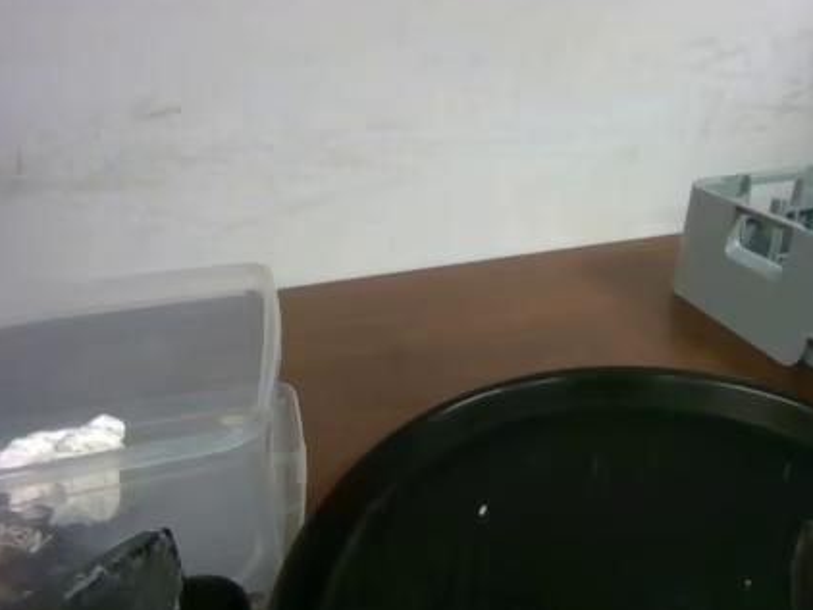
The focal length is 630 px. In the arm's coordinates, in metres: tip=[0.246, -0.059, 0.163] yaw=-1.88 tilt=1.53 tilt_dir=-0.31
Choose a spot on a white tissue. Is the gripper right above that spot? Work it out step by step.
White tissue: pixel (79, 499)
Going straight down, the gripper lands: below the image
Gap right in the image ~ -0.151 m
Gap up in the image ~ 0.103 m
Image right, in the arm's axes = (cos(yaw), sin(yaw)) = (cos(-1.88), sin(-1.88)) = (-0.304, -0.953)
Image up, in the arm's axes = (-sin(yaw), cos(yaw)) = (0.953, -0.304)
Move = gap right * image right + gap up * image up = -0.151 * (-0.304, -0.953) + 0.103 * (0.953, -0.304) = (0.144, 0.113) m
Target = tip + move = (0.246, -0.059) + (0.144, 0.113) = (0.390, 0.054) m
Distance to move = sqrt(0.144**2 + 0.113**2) = 0.183 m
Lined up (within 0.02 m)? 0.183 >= 0.02, so no
